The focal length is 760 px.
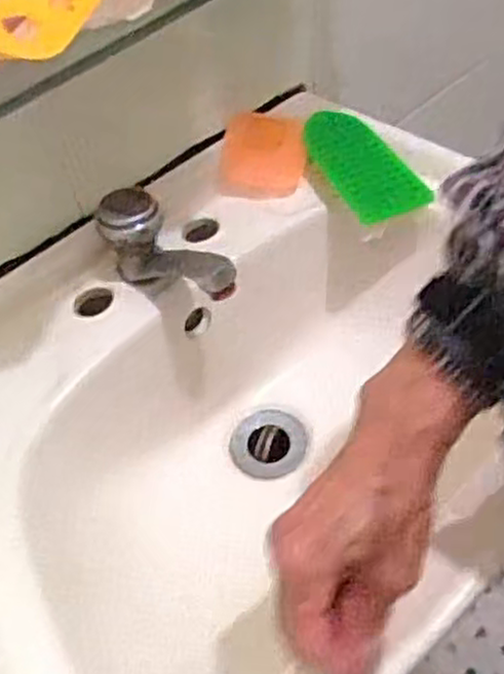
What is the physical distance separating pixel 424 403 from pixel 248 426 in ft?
0.985

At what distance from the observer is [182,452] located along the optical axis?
574mm

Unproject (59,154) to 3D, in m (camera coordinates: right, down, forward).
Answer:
(-0.151, -0.142, 0.584)

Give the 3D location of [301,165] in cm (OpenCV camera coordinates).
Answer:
(4.0, -13.9, 61.0)

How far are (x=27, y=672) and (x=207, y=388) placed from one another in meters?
0.249

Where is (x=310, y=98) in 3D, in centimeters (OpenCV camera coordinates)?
(5.1, -21.0, 65.9)

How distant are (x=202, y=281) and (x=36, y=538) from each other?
0.608ft

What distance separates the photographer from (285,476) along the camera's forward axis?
603mm

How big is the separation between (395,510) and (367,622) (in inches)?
2.23

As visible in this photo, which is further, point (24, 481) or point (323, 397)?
point (323, 397)

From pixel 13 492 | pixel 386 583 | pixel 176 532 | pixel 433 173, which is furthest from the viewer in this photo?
pixel 433 173

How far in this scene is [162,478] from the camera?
550mm

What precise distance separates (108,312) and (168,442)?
10.6cm

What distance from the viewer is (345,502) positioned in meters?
0.331

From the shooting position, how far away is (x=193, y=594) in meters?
0.489

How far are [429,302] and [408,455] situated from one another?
68 mm

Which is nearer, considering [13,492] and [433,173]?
[13,492]

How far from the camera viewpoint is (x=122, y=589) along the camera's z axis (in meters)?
0.468

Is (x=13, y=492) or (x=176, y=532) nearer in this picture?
(x=13, y=492)

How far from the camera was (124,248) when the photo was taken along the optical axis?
52.8 cm

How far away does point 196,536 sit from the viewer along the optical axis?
0.533 m

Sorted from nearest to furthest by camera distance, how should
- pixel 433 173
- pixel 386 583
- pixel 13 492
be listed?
pixel 386 583, pixel 13 492, pixel 433 173

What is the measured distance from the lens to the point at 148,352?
1.813 ft
